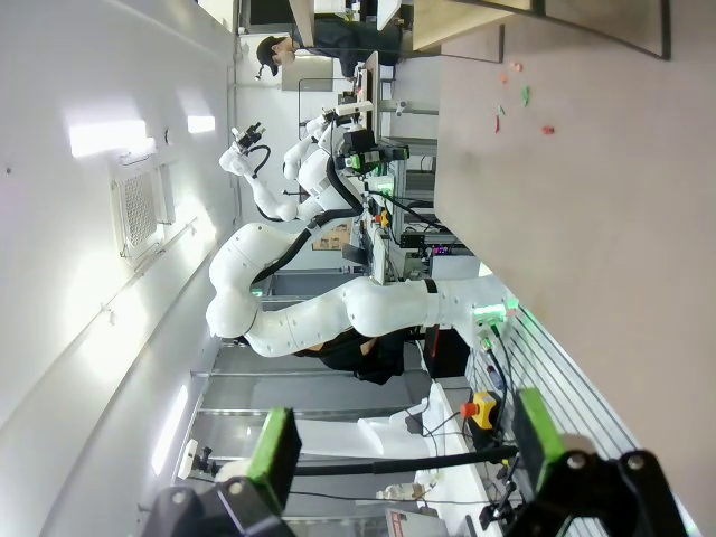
Operator: The point at (580, 220) closer than 0.8 metres to the lens?
[1] Yes [2] No
Robot: [1] Yes
Operator: which of the point at (97, 299) and the point at (185, 316) does the camera see from farther away
[1] the point at (97, 299) [2] the point at (185, 316)
Robot: [2] the point at (185, 316)
Operator: whats closer to the camera the point at (528, 40) or the point at (674, 247)
[1] the point at (674, 247) [2] the point at (528, 40)
Robot: [1] the point at (674, 247)
